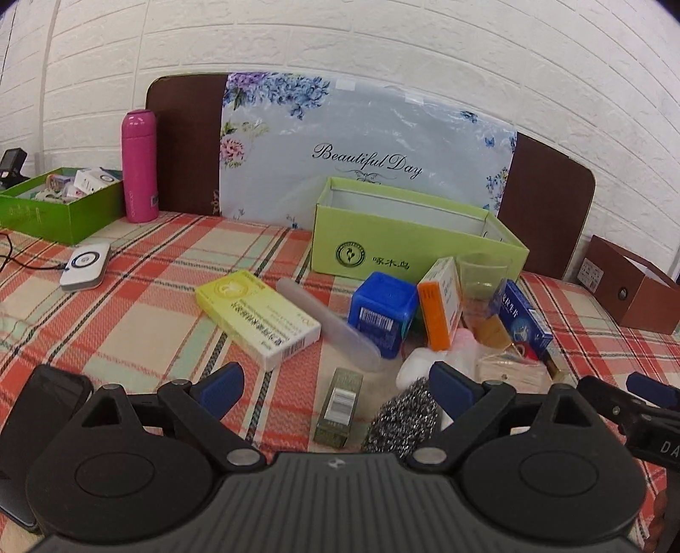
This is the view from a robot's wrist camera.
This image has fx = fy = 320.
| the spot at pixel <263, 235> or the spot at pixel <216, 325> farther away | The spot at pixel <263, 235>. |
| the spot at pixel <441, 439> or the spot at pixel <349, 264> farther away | The spot at pixel <349, 264>. |
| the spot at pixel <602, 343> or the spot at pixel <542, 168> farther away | The spot at pixel <542, 168>. |
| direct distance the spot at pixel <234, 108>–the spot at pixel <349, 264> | 12.4 inches. |
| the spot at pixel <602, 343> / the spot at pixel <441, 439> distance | 19.5 inches. |
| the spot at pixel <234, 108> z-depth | 16.8 inches. |
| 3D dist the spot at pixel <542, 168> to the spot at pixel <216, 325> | 22.1 inches. |
